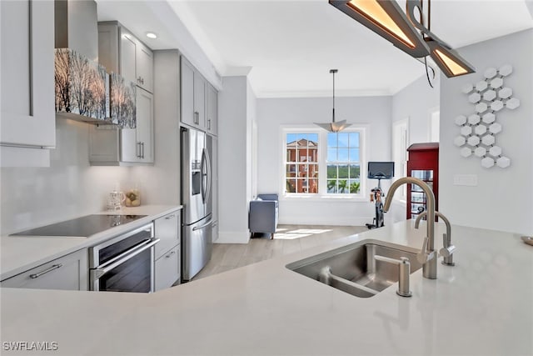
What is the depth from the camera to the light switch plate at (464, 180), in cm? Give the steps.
Edges: (453, 180), (477, 180)
Physical size parallel to the image plane ≈ 29.2 cm
Size in pixels = 477 - 453 = 24 px
Focal length ≈ 280 px
Distance = focal length · physical size / size in pixels = 280 · 29.2 / 24 = 340.7 cm
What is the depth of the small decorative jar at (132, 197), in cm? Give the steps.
Edges: (132, 189), (132, 206)
Physical size parallel to the image plane ≈ 17.9 cm
Size in pixels = 206 - 189 = 17 px
Distance = focal length · physical size / size in pixels = 280 · 17.9 / 17 = 294.8 cm
